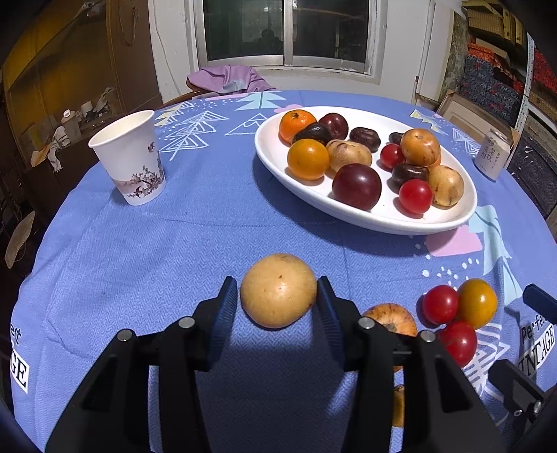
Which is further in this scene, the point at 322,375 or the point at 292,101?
the point at 292,101

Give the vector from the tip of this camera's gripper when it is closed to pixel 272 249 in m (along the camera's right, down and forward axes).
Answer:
(-0.002, -0.021, 0.025)

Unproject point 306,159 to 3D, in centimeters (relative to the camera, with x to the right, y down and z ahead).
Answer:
(2.6, -5.9, 17.0)

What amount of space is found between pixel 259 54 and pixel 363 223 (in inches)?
55.94

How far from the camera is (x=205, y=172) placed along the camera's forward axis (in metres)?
0.225

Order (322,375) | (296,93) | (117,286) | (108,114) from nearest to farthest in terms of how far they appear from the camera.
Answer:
1. (322,375)
2. (117,286)
3. (296,93)
4. (108,114)

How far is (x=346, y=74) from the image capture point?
3.340 feet

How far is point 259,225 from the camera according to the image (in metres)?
0.171

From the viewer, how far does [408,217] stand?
163 millimetres

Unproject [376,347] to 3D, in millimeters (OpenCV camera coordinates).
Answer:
(36, 42, 61)

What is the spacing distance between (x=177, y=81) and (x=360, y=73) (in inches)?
45.77

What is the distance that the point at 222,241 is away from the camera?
16.2cm

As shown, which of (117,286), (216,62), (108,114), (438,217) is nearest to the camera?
(117,286)

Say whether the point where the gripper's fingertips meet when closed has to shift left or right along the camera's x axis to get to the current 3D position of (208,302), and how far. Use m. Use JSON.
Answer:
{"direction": "left", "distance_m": 0.032}

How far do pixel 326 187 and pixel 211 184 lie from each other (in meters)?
0.114

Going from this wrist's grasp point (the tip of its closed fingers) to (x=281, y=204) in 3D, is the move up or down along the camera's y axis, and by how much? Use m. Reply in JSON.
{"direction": "up", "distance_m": 0.057}

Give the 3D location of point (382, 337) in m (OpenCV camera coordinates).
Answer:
(0.040, 0.040, 0.066)

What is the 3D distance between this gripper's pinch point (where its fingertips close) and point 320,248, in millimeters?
47

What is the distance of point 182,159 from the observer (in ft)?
0.821

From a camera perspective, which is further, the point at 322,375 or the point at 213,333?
the point at 322,375

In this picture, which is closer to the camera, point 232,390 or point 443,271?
point 232,390

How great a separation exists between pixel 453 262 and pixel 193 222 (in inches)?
9.22

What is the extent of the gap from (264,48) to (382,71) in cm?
76.3

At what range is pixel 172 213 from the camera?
0.600 ft

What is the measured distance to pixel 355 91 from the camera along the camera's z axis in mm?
1088

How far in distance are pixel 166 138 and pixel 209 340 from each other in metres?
0.338

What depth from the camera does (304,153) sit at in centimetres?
17.0
